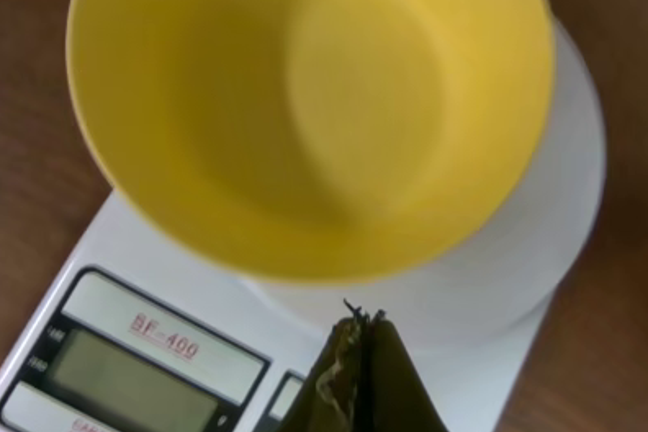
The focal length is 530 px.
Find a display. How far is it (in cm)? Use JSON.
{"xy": [100, 373], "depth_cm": 16.8}
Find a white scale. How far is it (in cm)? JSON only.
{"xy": [162, 357], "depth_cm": 17.0}
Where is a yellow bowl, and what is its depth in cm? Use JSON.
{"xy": [311, 38], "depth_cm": 17.0}
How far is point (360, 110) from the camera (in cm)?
17.3
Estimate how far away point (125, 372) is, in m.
0.168
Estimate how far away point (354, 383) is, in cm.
6.9
